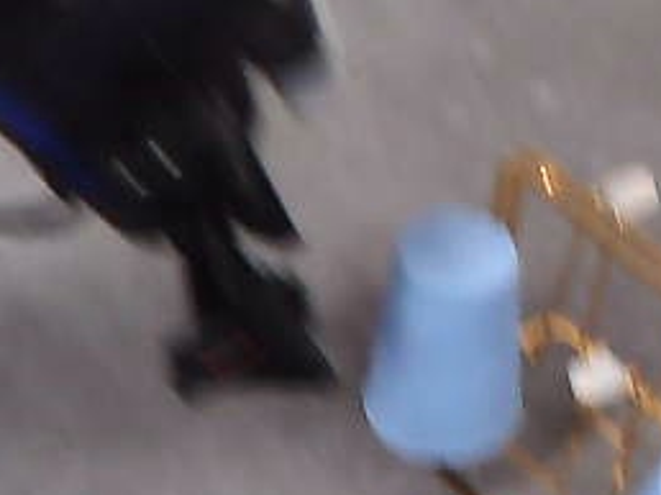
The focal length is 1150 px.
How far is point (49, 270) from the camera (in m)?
0.696
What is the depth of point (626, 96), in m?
0.841
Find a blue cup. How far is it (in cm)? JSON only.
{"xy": [444, 380], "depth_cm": 52.9}
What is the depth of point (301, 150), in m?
0.780
